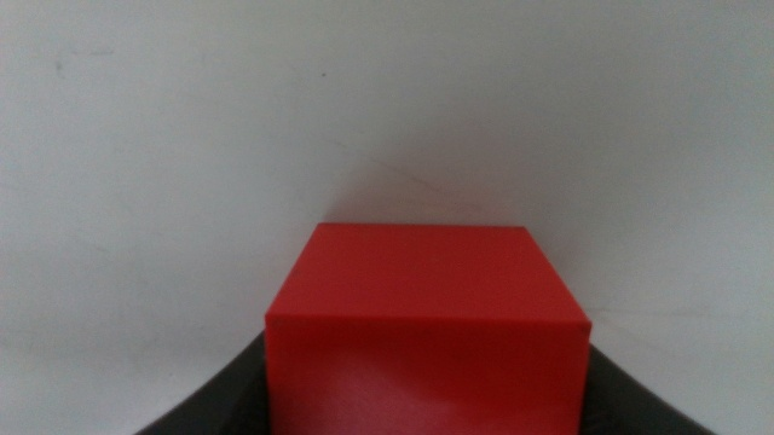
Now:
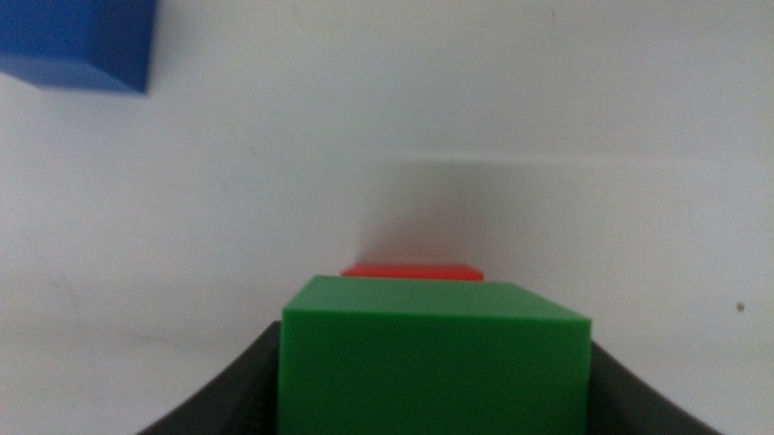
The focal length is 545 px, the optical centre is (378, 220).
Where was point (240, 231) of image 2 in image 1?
[101, 128]
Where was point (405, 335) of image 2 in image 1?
moved
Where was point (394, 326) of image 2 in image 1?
moved
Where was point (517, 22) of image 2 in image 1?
out of view
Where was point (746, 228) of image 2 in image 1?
out of view
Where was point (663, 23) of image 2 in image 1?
out of view
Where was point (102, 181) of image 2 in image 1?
out of view
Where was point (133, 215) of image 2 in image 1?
out of view
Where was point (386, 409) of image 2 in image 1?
moved
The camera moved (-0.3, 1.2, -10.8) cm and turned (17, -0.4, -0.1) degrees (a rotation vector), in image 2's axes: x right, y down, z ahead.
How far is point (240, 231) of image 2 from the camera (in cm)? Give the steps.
Same point in image 1: (101, 128)
Lens distortion: small
With the camera's turn undone = (101, 128) rotated by (-17, 0.4, 0.1) degrees = (107, 291)
Disparity in x = 107 - 240 = -133 px
Pixels from centre = 107 - 378 = -271 px
Depth = (focal length * move right - pixels from centre * move ahead) / disparity = (545 * (-0.3) - (-271) * (-10.8)) / (-133) = (-163.5 - 2926.8) / (-133) = -3090.3 / (-133) = 23.2 cm
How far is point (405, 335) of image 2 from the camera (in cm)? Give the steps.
Same point in image 1: it moved, so can't triangulate
Estimated depth: about 9.3 cm
